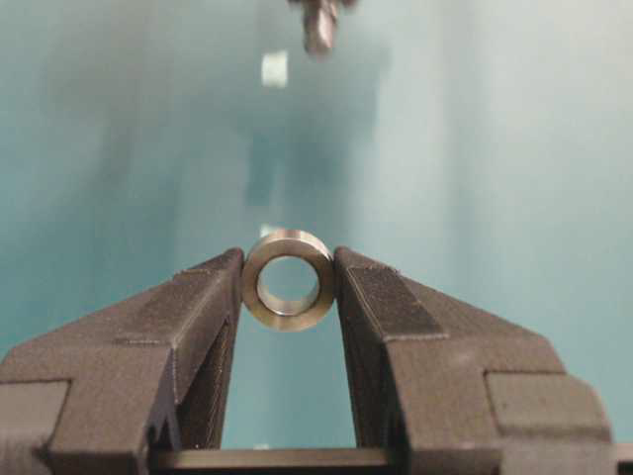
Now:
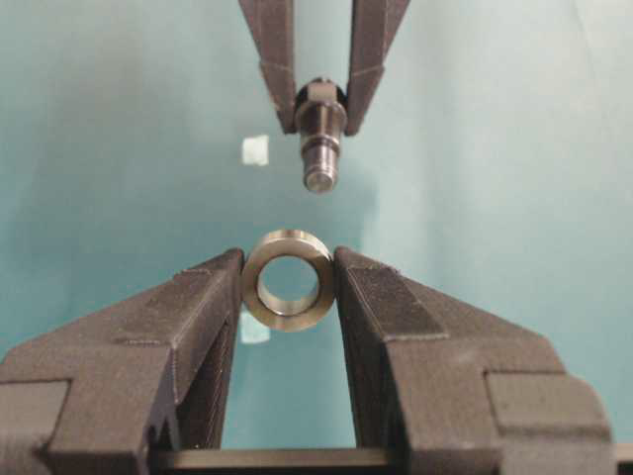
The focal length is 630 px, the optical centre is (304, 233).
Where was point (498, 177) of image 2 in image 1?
[516, 104]
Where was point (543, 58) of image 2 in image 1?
out of view
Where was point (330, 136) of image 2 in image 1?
moved
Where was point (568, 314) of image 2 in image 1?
[582, 234]
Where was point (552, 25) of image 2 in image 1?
out of view
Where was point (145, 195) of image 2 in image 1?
[170, 115]
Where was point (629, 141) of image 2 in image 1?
out of view
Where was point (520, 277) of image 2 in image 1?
[536, 199]
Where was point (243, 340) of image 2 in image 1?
hidden
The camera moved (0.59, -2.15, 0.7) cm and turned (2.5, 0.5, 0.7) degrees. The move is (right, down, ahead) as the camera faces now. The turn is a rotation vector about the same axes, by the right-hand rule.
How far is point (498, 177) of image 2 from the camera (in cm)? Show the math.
Match in image 1: (516, 104)
Lens distortion: small
Corrected for the turn = (516, 104) rotated by (-2.5, -0.5, -0.7) degrees = (507, 130)
Disparity in y = 130 − 177 = -47 px
Pixels from centre = 130 − 233 = -103 px
Depth = (focal length × move down − pixels from centre × move ahead) / disparity = (630 × (-2.15) − (-103) × 0.7) / (-47) = (-1354.5 − (-72.1)) / (-47) = -1282.4 / (-47) = 27.3 cm
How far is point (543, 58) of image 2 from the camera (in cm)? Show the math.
Match in image 1: out of view, so can't triangulate
Depth by eye ≈ 30.3 cm
